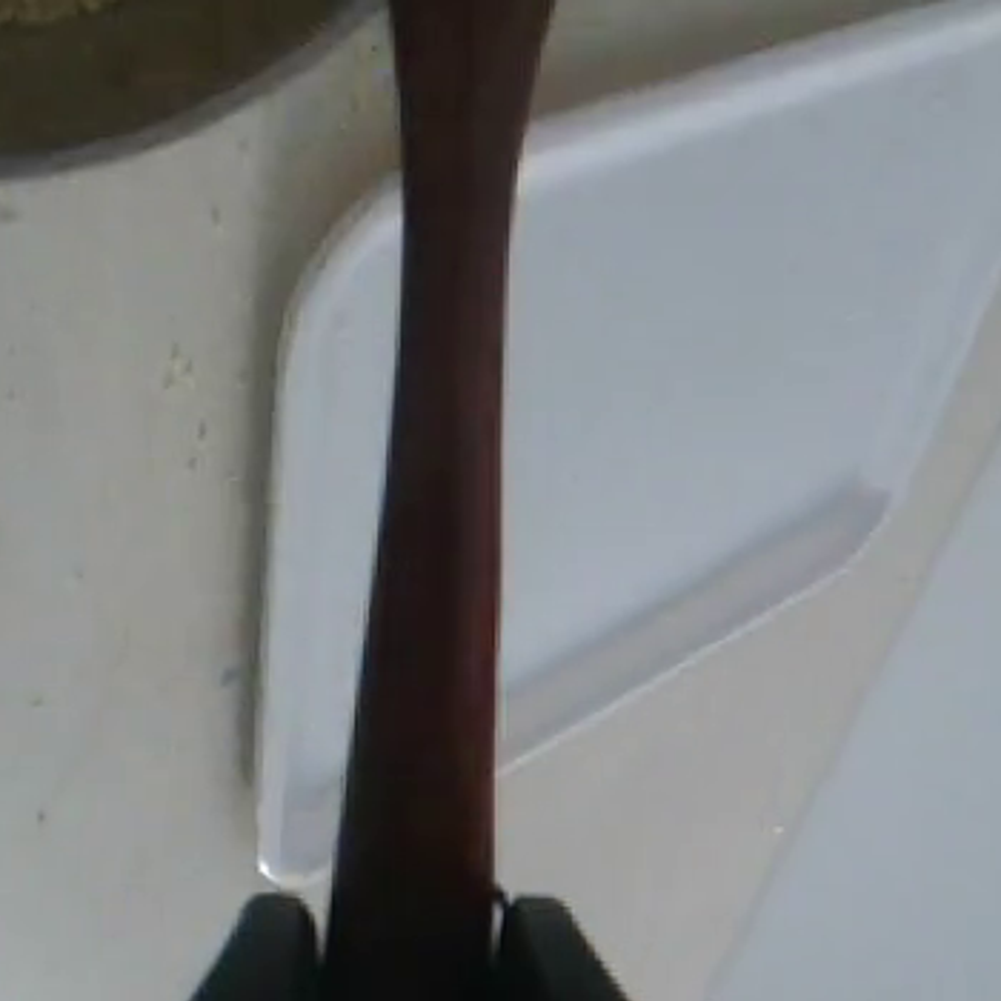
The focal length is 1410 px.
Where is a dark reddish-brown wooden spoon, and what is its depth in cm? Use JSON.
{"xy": [407, 950], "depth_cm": 10.8}
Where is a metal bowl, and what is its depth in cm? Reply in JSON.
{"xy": [12, 101], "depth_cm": 13.0}
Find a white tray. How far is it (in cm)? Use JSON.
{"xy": [765, 244], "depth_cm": 34.1}
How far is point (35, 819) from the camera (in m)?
0.289
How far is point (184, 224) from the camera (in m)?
0.226
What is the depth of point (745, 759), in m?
0.565
